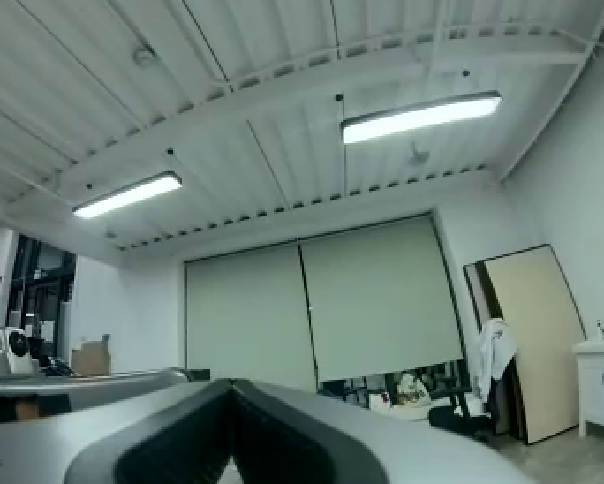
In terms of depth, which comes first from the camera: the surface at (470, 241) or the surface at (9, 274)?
The surface at (470, 241)
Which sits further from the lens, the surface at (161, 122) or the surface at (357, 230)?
The surface at (357, 230)
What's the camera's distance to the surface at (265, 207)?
Around 3.44 m
